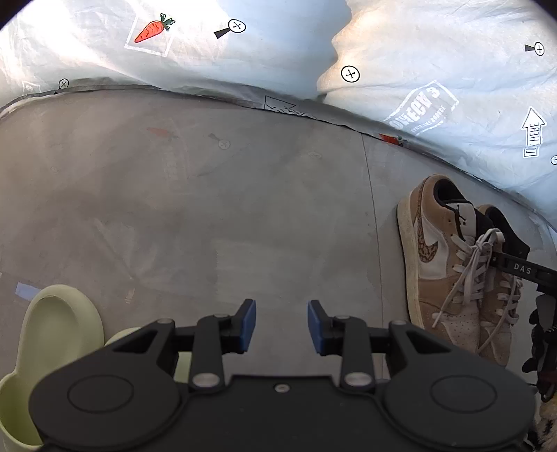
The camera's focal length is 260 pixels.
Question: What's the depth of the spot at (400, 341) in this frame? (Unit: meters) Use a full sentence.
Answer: Relative to the camera, the spot at (400, 341) sits at a depth of 0.074 metres.

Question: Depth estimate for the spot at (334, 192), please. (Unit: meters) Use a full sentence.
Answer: As far as I can tell, the spot at (334, 192) is 0.321 metres from the camera.

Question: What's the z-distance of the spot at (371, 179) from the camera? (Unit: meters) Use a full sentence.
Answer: From the lens, the spot at (371, 179) is about 0.352 metres away.

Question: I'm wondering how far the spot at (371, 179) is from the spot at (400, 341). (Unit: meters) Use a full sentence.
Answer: The distance separating the spot at (400, 341) and the spot at (371, 179) is roughly 0.314 metres.

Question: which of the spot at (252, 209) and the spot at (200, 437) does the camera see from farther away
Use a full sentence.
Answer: Of the two, the spot at (252, 209) and the spot at (200, 437), the farther is the spot at (252, 209).

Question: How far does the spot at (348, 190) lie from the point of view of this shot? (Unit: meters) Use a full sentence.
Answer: In camera coordinates, the spot at (348, 190) has a depth of 0.330 metres.

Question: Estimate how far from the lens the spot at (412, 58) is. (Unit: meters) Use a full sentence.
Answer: In this image, the depth of the spot at (412, 58) is roughly 0.275 metres.

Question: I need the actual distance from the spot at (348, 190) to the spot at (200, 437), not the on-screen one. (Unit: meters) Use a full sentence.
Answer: From the spot at (348, 190) to the spot at (200, 437) it is 0.326 metres.

